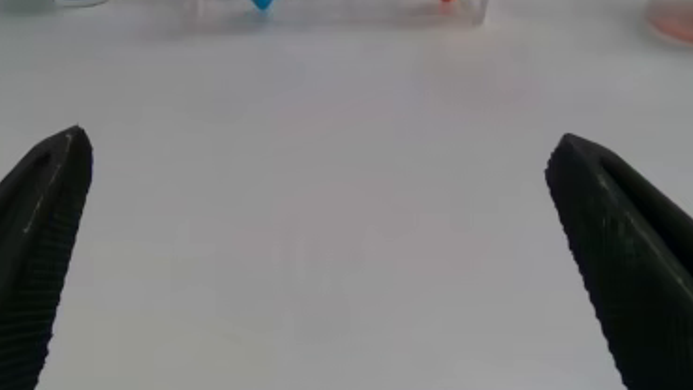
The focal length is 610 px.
### What's the range from the camera to the spot at (x=409, y=239)? (in cm)
30.6 centimetres.

### Which of the two, the spot at (x=96, y=102) or the spot at (x=394, y=323), is further from the camera?
The spot at (x=96, y=102).

### How far apart, point to point, are the spot at (x=465, y=357) and the spot at (x=486, y=75)? (in cm)
22.4 centimetres.

### Which is further into the scene, the spot at (x=457, y=282) or the spot at (x=626, y=0)?
The spot at (x=626, y=0).

### Who's farther from the camera here, the spot at (x=465, y=357) or the spot at (x=486, y=75)?
The spot at (x=486, y=75).

